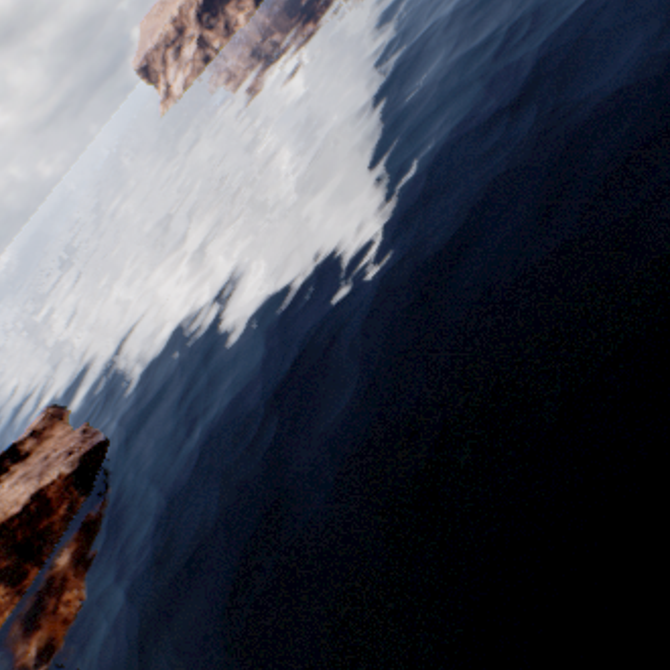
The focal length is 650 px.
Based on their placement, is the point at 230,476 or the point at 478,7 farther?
the point at 478,7

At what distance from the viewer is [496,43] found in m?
39.4

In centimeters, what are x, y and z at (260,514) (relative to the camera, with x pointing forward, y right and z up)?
(2890, -306, -788)

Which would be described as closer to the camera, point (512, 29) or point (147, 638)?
point (147, 638)

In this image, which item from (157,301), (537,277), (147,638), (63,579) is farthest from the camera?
(157,301)

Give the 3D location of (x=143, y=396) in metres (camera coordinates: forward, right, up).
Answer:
(51.63, -13.94, -4.76)

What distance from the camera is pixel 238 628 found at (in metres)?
25.3

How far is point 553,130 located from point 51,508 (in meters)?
40.6

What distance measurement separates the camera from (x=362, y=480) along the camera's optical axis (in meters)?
24.6

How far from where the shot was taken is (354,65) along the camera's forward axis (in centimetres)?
6197

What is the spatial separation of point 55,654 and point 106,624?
4.90 metres

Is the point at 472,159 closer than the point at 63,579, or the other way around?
the point at 472,159

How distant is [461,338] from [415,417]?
3.62m

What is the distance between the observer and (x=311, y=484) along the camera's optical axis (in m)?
27.2

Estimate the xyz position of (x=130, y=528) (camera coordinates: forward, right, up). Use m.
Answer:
(38.91, -11.30, -11.13)

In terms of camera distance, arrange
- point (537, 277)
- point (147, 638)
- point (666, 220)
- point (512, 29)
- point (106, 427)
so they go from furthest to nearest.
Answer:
point (106, 427) > point (512, 29) > point (147, 638) > point (537, 277) > point (666, 220)

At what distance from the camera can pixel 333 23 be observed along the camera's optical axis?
8115 cm

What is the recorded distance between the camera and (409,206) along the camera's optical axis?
35531mm

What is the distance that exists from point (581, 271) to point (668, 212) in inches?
134

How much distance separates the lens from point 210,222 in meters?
68.8

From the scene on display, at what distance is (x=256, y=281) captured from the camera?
156ft

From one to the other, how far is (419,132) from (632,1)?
14.3 metres

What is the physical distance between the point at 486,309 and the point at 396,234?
11.0 m
